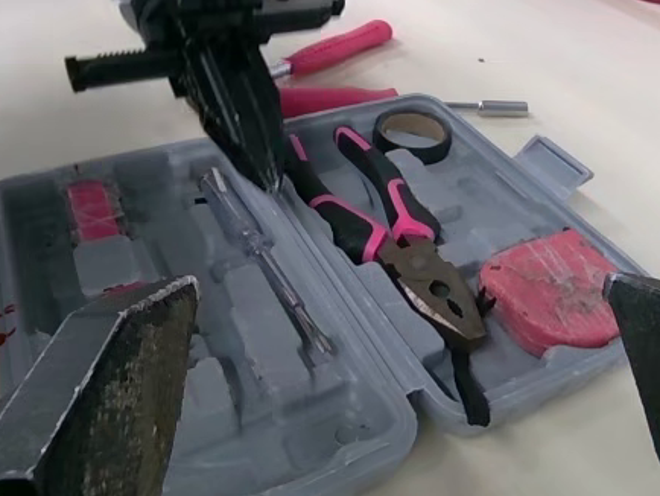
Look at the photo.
Input: Quick one: the point at (x=12, y=224) or the point at (x=599, y=195), which is farther out from the camera?
Output: point at (x=599, y=195)
Input: In this picture, how far from the camera is the point at (x=219, y=448), in cm?
Output: 19.8
Input: how far apart the point at (x=599, y=195) and the point at (x=219, y=448)
(in cm)
Output: 23.8
Input: Find the distance between the point at (x=336, y=300) and the camera. (in cm)
Output: 23.6
Input: Distance of the point at (x=34, y=203) from the lens, in cm?
Output: 28.6
Input: Checking: how far is the point at (x=117, y=174) from my camera right now, in cm?
Output: 29.7
Input: Camera-to-point at (x=314, y=470) range, in cm?
Output: 18.5
